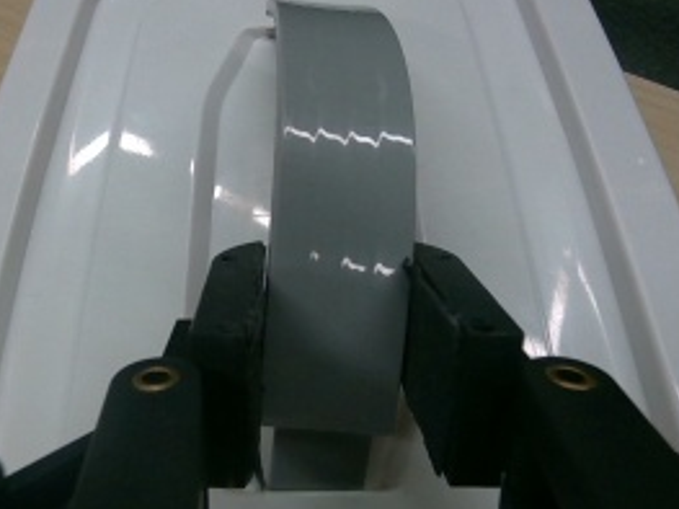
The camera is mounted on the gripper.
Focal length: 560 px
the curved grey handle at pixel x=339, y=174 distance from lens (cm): 10
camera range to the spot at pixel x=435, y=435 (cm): 9
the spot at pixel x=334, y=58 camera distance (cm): 13
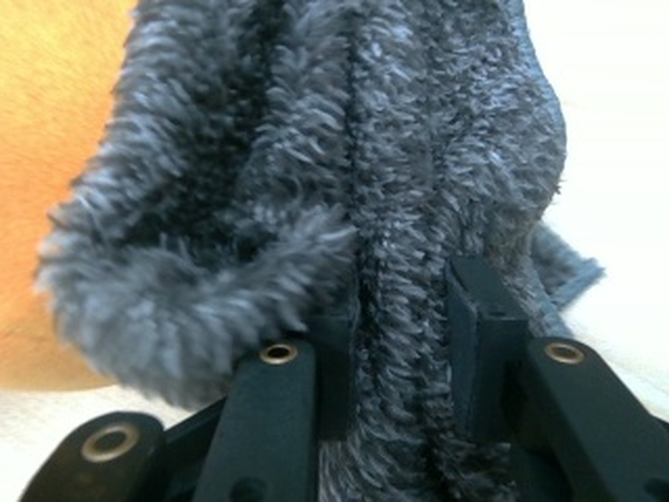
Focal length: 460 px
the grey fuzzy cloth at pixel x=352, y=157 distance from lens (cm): 9
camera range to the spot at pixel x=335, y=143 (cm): 9
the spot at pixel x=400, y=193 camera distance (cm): 9
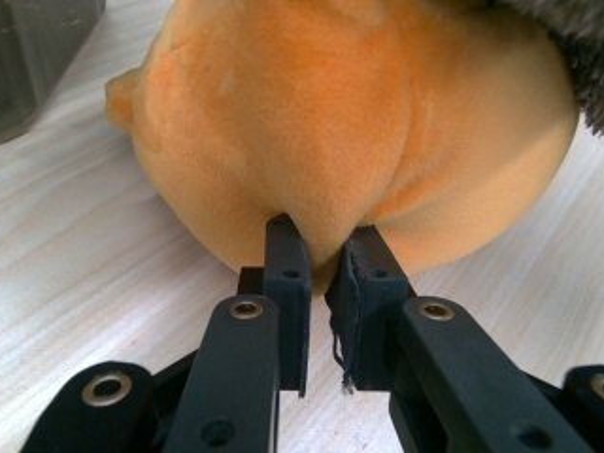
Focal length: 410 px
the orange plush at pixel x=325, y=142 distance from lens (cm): 9
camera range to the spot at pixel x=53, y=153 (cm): 16
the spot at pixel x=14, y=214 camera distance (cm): 15
